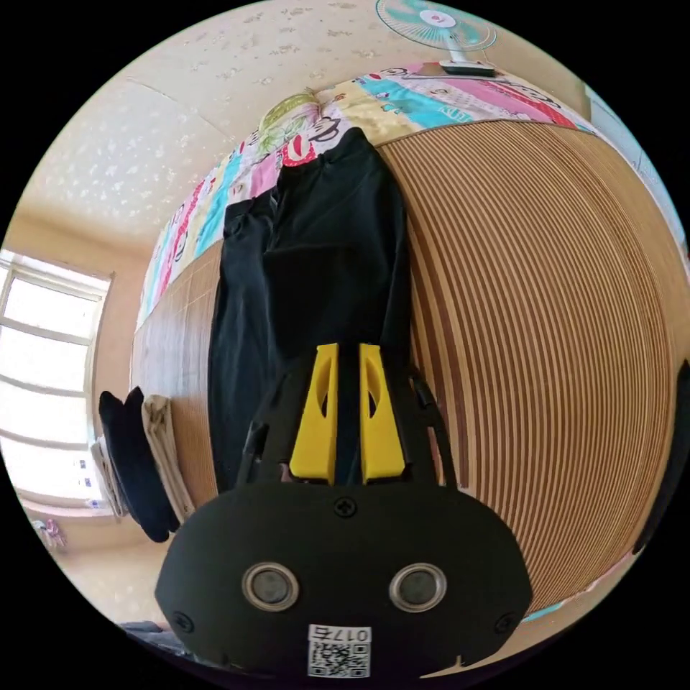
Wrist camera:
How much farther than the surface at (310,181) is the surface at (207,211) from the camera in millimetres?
Seen from the camera, the surface at (207,211) lies further off than the surface at (310,181) by about 221 mm.
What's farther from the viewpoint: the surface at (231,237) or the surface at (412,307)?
In terms of distance to the camera, between the surface at (231,237) and the surface at (412,307) the larger belongs to the surface at (231,237).
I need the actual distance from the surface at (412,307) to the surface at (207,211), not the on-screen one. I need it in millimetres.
A straight line from the surface at (412,307) to the surface at (207,211) would be 733 mm long.
